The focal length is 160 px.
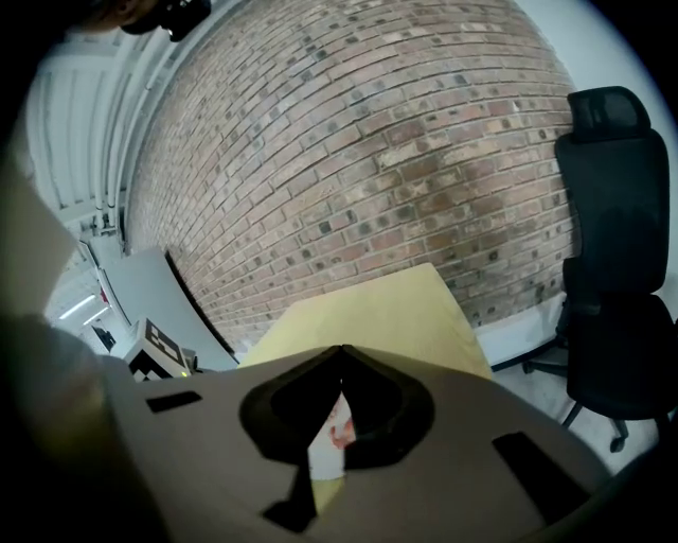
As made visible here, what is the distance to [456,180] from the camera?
1.278 feet

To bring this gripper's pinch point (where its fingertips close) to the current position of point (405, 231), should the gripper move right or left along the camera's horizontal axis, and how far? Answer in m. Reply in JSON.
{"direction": "right", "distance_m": 0.220}

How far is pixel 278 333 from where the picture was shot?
512 millimetres

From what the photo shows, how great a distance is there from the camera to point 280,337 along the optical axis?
0.48m

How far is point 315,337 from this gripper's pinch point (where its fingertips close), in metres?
0.34

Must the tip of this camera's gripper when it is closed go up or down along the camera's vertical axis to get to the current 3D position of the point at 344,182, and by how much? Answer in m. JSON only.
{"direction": "up", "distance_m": 0.324}

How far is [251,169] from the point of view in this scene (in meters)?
0.53

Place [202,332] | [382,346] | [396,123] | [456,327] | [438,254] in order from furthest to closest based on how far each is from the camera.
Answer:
[202,332] → [438,254] → [396,123] → [382,346] → [456,327]

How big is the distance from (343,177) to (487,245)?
54.2 cm

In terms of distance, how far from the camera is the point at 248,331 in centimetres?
98.9

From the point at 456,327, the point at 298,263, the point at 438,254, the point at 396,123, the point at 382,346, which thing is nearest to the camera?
the point at 456,327

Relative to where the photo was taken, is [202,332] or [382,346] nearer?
[382,346]

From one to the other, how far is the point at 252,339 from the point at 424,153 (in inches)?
55.31

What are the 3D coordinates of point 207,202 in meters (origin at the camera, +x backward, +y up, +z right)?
(-0.649, 0.334, -0.687)

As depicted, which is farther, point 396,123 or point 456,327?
point 396,123

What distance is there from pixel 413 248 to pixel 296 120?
60.1 cm

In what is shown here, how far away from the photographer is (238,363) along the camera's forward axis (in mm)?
1223

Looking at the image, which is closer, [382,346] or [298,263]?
[382,346]

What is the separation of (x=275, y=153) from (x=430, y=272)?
2.179 feet

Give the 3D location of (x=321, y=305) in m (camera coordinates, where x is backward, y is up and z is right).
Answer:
(-0.573, -0.144, -0.069)

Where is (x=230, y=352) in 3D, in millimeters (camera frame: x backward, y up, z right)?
(-1225, -812, -1038)

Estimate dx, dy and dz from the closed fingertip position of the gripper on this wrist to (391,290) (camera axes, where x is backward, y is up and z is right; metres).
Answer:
(-0.353, -0.016, 0.159)

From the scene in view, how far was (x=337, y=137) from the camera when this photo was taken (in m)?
0.42

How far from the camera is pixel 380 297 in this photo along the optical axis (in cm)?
44.9

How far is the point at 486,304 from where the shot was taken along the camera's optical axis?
1.660 feet

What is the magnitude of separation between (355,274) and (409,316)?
0.30 m

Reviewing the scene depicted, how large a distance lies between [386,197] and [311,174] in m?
0.26
